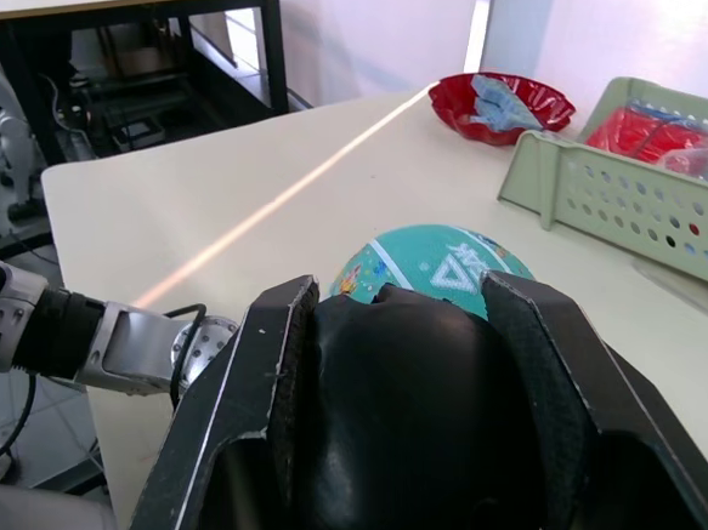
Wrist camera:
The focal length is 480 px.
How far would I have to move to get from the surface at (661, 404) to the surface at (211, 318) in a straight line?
~34.0 cm
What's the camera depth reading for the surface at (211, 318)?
~36.5 cm
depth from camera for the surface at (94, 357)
~32.6 cm
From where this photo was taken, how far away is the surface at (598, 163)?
~51.8 cm
